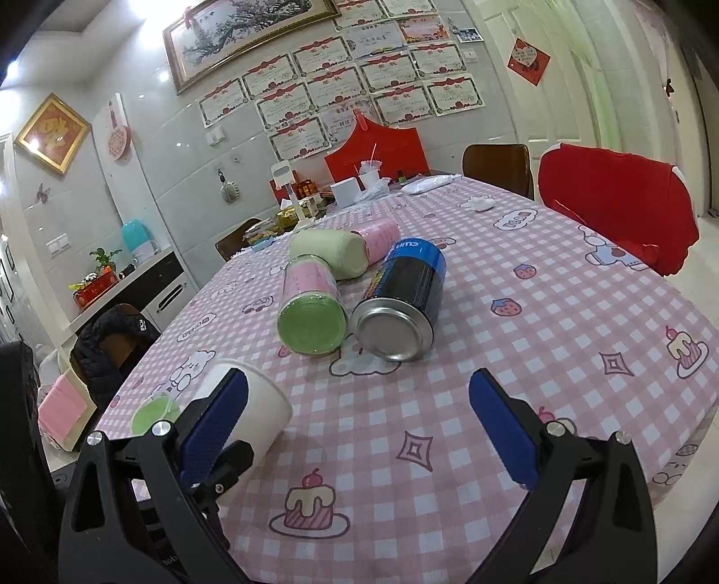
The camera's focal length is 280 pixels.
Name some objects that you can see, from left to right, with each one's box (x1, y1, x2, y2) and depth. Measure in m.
1. green plastic cup: [131, 394, 181, 435]; 0.224 m
2. white paper cup: [193, 358, 293, 506]; 0.159 m
3. brown chair: [215, 218, 261, 262]; 0.969 m
4. pink can: [277, 255, 347, 355]; 0.248 m
5. light green bottle: [289, 228, 368, 280]; 0.357 m
6. white plastic cup: [330, 177, 361, 208]; 0.927 m
7. black and blue can: [350, 238, 446, 361]; 0.190 m
8. pink can: [352, 218, 400, 265]; 0.391 m
9. white plastic cup: [359, 170, 380, 190]; 0.912 m
10. brown chair: [462, 144, 534, 200]; 0.670 m

